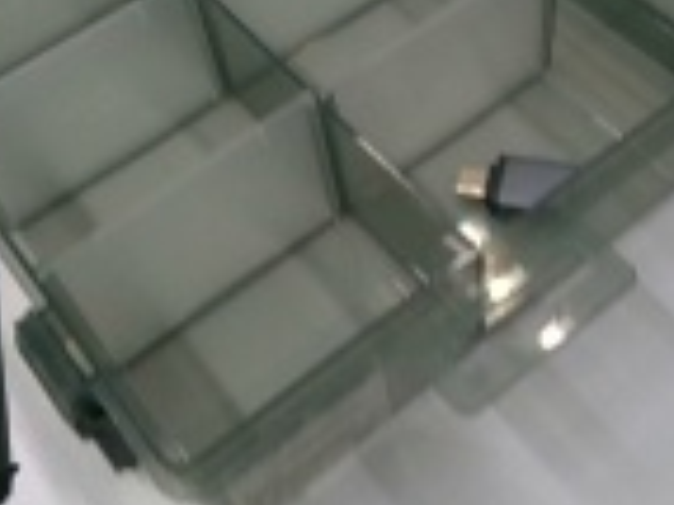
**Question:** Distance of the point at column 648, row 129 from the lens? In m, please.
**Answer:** It's roughly 0.193 m from the lens.

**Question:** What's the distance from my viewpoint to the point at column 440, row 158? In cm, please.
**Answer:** I'd estimate 24.3 cm.

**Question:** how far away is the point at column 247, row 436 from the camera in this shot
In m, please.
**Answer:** Looks like 0.171 m.

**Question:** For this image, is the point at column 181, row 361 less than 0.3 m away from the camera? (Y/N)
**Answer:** Y

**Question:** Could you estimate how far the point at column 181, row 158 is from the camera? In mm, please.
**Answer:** About 252 mm from the camera.

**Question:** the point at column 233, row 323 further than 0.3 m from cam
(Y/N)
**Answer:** N

